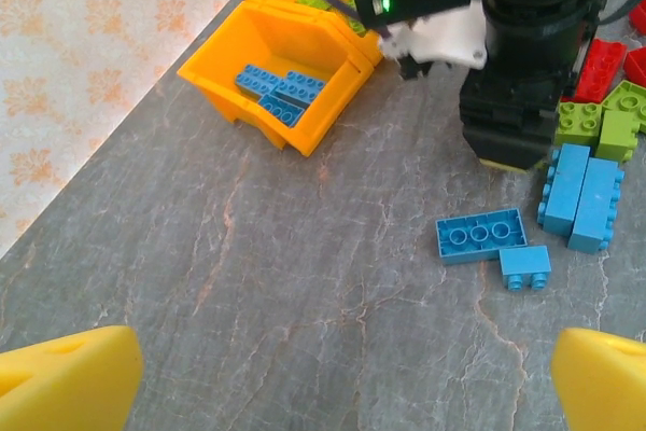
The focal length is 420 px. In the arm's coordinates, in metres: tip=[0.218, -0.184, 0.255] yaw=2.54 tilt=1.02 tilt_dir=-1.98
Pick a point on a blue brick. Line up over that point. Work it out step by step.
Blue brick: at (472, 237)
Going straight down, the gripper lands at: (457, 411)
Gap right in the picture ≈ 0.029 m
Gap up in the picture ≈ 0.118 m
Picture right, in the arm's axes = (cos(yaw), sin(yaw)) = (cos(2.54), sin(2.54)) = (-0.824, 0.566)
Picture up, in the arm's axes = (-sin(yaw), cos(yaw)) = (-0.566, -0.824)
Move = gap right × picture right + gap up × picture up = 0.029 × (-0.824, 0.566) + 0.118 × (-0.566, -0.824) = (-0.091, -0.081) m
New position = tip + move = (0.218, -0.184) + (-0.091, -0.081) = (0.127, -0.265) m
Distance to move = √((-0.091)² + (-0.081)²) = 0.122 m
Lined up to begin with (within 0.02 m)? 0.122 ≥ 0.02, so no
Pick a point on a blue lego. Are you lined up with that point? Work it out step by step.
Blue lego: at (524, 266)
Going straight down, the gripper lands at: (457, 411)
Gap right in the picture ≈ 0.062 m
Gap up in the picture ≈ 0.087 m
Picture right, in the arm's axes = (cos(yaw), sin(yaw)) = (cos(2.54), sin(2.54)) = (-0.824, 0.566)
Picture up, in the arm's axes = (-sin(yaw), cos(yaw)) = (-0.566, -0.824)
Move = gap right × picture right + gap up × picture up = 0.062 × (-0.824, 0.566) + 0.087 × (-0.566, -0.824) = (-0.100, -0.037) m
New position = tip + move = (0.218, -0.184) + (-0.100, -0.037) = (0.118, -0.221) m
Distance to move = √((-0.100)² + (-0.037)²) = 0.107 m
Lined up (within 0.02 m)? 0.107 ≥ 0.02, so no
